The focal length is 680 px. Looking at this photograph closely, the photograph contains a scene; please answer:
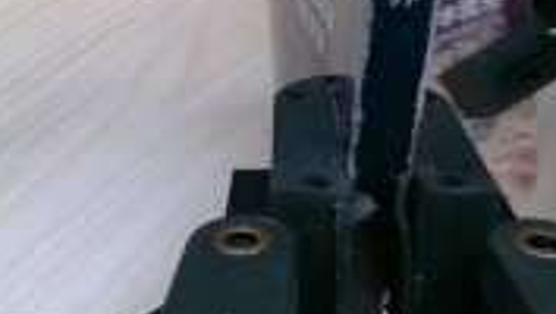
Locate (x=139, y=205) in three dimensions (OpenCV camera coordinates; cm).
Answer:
(-5.2, 1.8, 26.4)

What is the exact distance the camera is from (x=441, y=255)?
0.08 meters

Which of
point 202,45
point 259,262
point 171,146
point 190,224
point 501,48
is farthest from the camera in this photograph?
point 202,45

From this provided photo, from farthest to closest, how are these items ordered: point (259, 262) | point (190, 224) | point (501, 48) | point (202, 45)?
point (202, 45) > point (190, 224) > point (501, 48) > point (259, 262)

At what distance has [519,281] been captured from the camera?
6.7 centimetres

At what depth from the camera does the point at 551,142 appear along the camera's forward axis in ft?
1.01

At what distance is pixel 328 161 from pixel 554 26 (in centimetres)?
16.9

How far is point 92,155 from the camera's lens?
10.92 inches

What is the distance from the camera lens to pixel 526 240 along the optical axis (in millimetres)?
74

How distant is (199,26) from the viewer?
335 millimetres

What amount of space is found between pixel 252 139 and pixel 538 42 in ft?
0.41

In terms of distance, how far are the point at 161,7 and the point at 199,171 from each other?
0.11 m

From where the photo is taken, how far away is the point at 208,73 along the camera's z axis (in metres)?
0.31

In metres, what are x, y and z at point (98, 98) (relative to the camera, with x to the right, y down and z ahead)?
(-0.077, -0.026, 0.297)

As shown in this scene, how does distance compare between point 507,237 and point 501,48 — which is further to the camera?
point 501,48

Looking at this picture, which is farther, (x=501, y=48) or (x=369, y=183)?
(x=501, y=48)

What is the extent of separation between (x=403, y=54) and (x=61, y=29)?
28.0 centimetres

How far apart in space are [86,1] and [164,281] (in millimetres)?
163

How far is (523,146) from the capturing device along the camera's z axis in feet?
0.86

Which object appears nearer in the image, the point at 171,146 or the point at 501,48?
the point at 501,48

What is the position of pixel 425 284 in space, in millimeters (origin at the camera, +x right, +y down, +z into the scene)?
(17, 15, 80)

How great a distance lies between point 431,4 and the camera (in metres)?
0.07

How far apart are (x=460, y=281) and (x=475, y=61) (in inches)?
6.47
